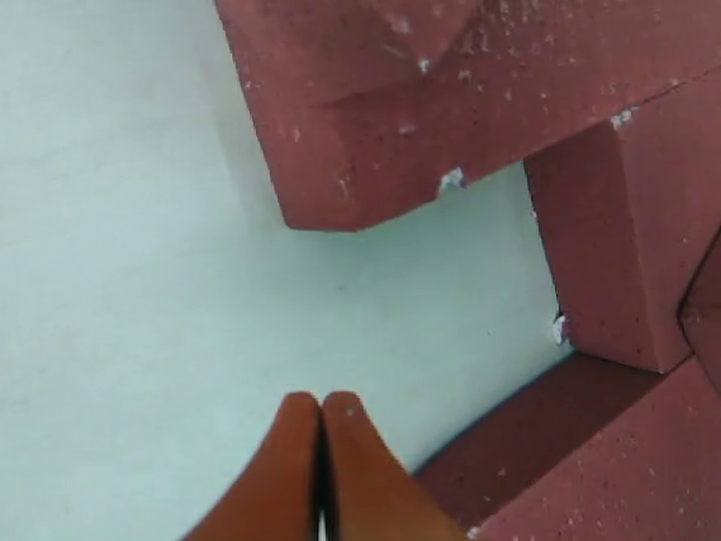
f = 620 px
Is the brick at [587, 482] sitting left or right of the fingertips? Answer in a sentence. The side of the gripper that the brick at [587, 482] is on is the right.
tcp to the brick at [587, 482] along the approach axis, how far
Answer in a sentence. Counting only the direction the gripper points, the brick at [587, 482] is ahead of the jaw tips by 0.105 m.
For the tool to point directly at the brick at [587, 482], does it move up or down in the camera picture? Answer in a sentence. To be aimed dead at the brick at [587, 482], I should move in my camera view down.
